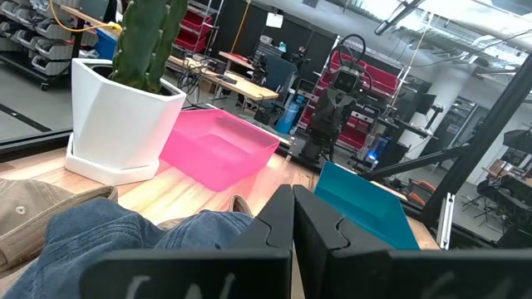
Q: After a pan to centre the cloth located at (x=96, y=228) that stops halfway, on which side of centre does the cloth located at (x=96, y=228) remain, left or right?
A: left
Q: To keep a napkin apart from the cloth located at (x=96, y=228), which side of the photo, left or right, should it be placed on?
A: right
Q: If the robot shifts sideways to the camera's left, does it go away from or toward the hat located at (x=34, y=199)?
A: toward
